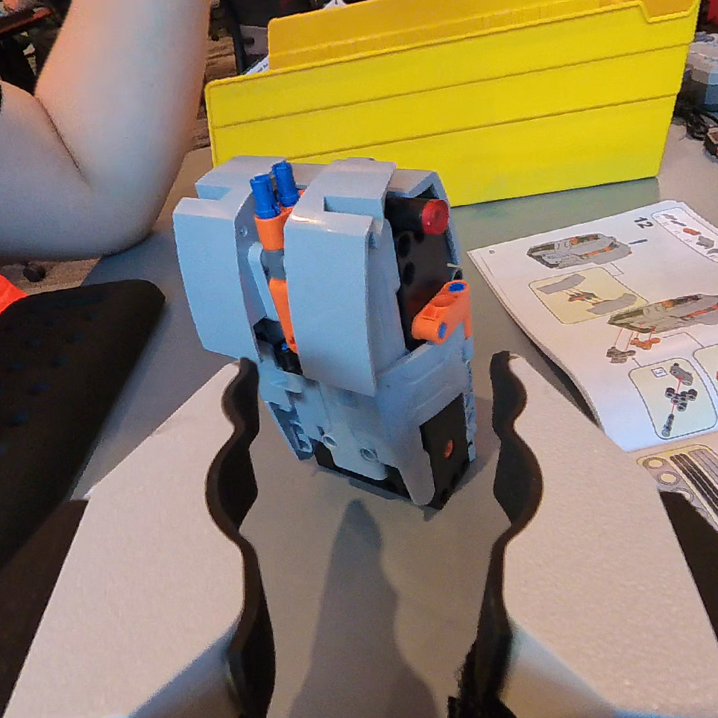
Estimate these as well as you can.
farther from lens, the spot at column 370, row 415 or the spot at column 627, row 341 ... The spot at column 627, row 341
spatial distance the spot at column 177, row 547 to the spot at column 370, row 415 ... 0.093 metres
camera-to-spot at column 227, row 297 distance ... 0.166 metres
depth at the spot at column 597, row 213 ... 0.369 metres
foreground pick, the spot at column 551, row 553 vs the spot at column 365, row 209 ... The spot at column 551, row 553
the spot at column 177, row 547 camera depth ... 0.082 metres
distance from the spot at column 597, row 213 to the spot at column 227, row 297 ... 0.281 metres
